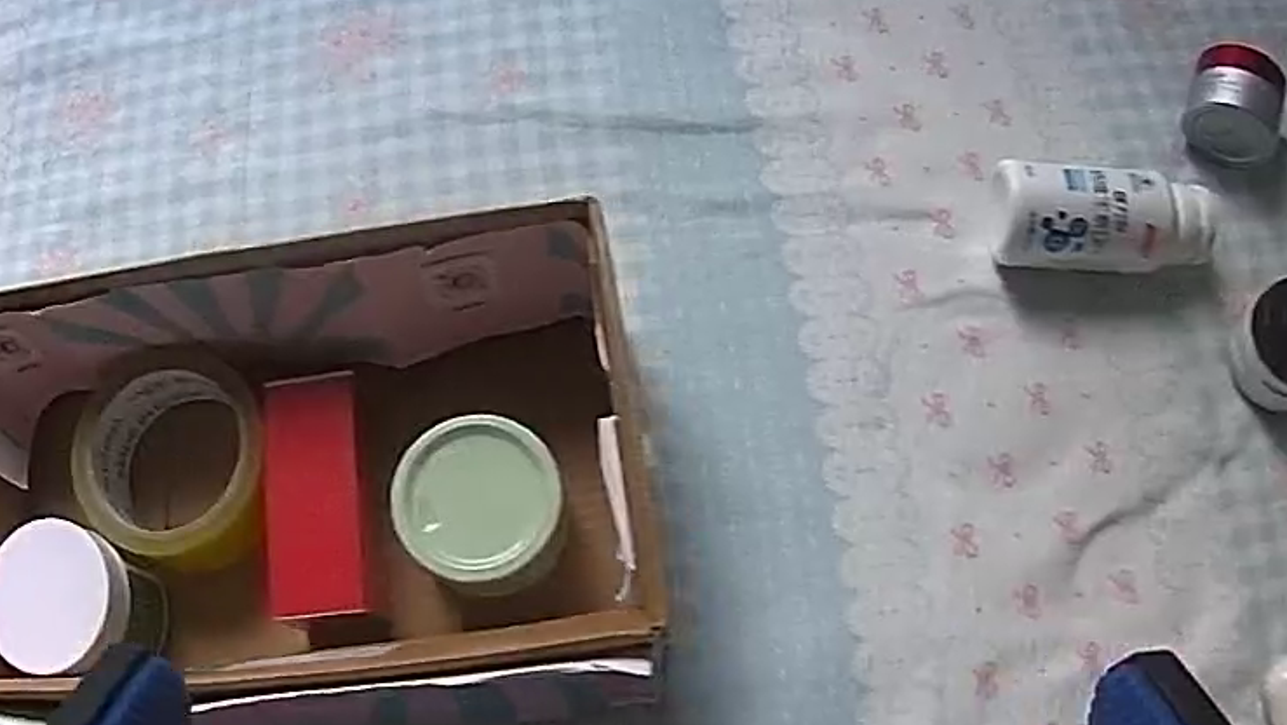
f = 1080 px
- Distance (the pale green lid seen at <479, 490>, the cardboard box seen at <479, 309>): 8 cm
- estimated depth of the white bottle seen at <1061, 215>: 45 cm
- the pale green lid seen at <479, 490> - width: 7 cm
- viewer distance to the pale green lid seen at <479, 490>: 42 cm
